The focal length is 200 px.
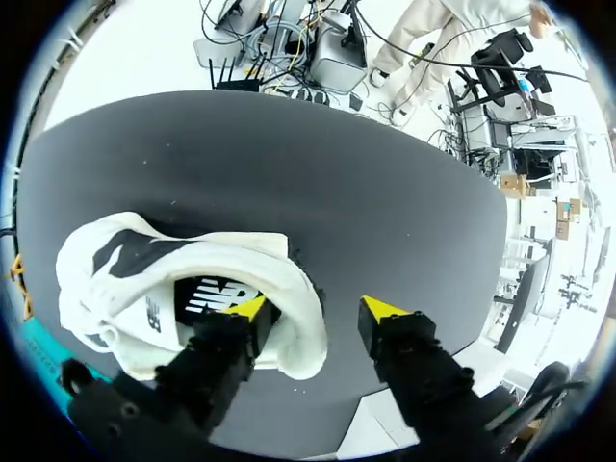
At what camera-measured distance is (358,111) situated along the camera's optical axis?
99.6 cm

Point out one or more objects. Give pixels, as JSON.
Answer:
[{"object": "shoe", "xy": [135, 290]}]

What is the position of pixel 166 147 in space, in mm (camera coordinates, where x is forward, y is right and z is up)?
(147, -141, 76)

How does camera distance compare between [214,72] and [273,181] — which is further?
[214,72]

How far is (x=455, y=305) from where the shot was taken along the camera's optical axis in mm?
282

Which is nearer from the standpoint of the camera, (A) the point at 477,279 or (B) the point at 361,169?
(B) the point at 361,169

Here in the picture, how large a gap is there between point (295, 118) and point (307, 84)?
31.69 inches

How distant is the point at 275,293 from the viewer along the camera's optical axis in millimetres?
98

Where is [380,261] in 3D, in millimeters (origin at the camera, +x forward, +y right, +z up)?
(220, 78, -40)

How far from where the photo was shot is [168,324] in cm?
8.8

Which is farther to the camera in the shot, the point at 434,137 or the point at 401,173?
the point at 434,137

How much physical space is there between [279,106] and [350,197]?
0.12m

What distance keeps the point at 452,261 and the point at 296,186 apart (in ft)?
0.88

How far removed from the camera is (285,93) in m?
0.76

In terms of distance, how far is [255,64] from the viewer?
26.04 inches

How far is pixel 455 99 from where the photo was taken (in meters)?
1.16

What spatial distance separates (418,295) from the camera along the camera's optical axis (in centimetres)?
24.6

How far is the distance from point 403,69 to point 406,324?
5.612 ft
